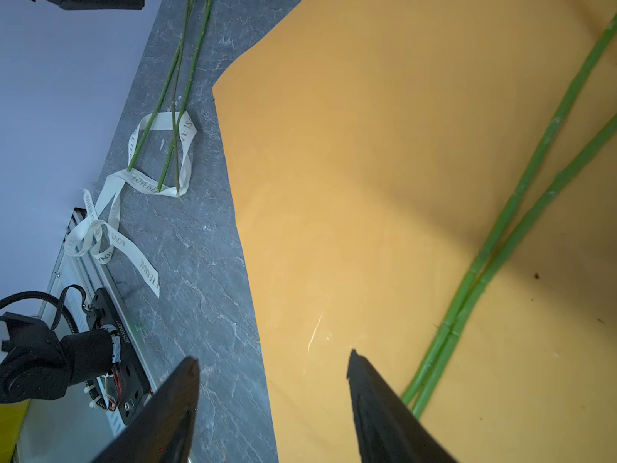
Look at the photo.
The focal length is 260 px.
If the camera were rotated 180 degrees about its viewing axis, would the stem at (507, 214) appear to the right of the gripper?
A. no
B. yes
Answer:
A.
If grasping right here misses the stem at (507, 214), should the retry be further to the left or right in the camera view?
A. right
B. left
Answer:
A.
